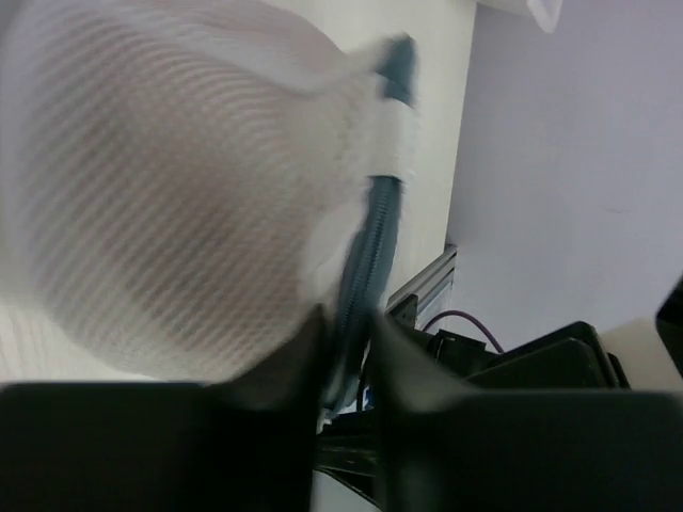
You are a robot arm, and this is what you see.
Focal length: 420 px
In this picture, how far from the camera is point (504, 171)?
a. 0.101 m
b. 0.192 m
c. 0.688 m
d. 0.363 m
c
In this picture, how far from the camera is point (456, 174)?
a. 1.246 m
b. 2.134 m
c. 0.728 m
c
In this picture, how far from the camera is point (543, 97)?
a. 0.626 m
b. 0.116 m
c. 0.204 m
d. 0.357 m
a
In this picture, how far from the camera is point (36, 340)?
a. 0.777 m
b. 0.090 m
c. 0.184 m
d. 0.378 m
c
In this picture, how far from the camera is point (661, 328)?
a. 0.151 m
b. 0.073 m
a
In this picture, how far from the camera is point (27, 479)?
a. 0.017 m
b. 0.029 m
b
